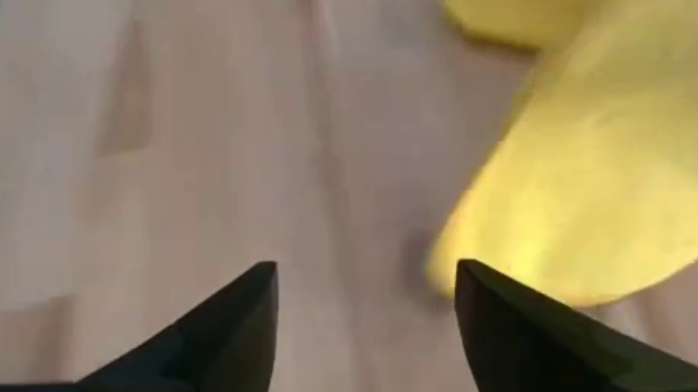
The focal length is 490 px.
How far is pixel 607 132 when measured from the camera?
0.16 m

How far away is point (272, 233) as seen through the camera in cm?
20.3

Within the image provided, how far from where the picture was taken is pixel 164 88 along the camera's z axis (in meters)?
0.25

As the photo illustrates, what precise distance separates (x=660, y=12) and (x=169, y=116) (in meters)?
0.20

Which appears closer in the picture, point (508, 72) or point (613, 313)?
point (613, 313)

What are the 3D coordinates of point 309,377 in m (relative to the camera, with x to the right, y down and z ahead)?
(-0.014, 0.065, 0.177)

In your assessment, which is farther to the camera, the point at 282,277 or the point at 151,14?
the point at 151,14

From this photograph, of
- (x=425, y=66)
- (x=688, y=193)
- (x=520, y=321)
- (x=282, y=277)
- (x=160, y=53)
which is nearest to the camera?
(x=520, y=321)

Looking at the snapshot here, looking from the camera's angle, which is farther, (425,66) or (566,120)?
(425,66)

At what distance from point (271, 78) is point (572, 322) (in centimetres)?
19.2

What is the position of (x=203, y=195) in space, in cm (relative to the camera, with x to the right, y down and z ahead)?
(-6.6, 0.0, 21.9)

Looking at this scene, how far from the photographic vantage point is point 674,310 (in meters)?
0.16

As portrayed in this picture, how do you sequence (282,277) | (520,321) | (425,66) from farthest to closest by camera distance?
(425,66)
(282,277)
(520,321)

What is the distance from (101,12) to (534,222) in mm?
271

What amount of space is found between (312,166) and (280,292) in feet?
0.18

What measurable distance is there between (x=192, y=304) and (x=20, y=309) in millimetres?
88

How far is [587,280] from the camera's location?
15.9 centimetres

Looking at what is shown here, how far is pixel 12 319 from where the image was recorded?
21.5 cm

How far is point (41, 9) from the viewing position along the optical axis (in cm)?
30.3

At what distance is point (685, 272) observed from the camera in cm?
16.5

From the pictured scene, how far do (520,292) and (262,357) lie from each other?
47 millimetres

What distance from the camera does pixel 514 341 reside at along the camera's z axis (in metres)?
0.08

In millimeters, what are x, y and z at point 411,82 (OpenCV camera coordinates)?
(27, -50, 218)
